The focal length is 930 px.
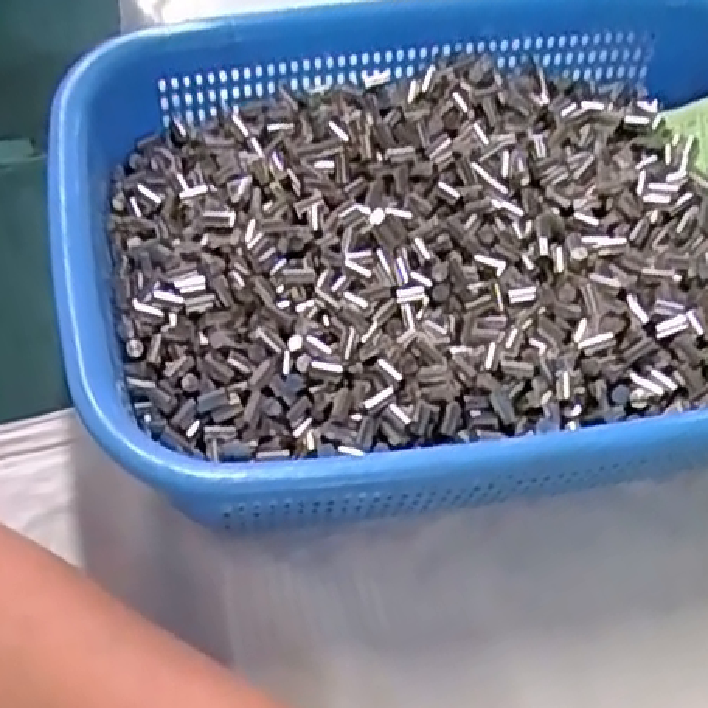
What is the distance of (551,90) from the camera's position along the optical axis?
1.310 feet

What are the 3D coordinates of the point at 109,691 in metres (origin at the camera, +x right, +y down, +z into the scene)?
(-0.064, 0.089, 0.231)

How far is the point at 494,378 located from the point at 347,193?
0.314 ft

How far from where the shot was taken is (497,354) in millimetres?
314

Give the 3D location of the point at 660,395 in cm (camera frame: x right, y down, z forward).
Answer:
(9.9, 1.4, 30.9)

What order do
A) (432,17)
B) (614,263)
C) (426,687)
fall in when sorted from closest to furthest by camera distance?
(426,687) < (614,263) < (432,17)

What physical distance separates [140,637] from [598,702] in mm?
150

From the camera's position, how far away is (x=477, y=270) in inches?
13.50

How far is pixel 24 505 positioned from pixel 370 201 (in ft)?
0.56

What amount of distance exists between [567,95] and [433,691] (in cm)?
24.6

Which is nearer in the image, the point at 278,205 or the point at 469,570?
the point at 469,570

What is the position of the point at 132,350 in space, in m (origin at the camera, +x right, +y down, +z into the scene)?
(-0.076, -0.001, 0.316)

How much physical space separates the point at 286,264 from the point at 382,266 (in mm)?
34

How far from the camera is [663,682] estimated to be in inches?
11.80

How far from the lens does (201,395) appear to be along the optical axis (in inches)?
11.97

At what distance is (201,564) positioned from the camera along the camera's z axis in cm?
30.9

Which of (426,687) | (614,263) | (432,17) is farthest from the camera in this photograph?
(432,17)

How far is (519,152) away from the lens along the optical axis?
373 millimetres

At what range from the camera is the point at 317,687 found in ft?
0.95

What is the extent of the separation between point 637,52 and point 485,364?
17.7 centimetres

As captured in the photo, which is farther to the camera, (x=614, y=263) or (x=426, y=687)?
(x=614, y=263)

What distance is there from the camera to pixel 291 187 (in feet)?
1.18
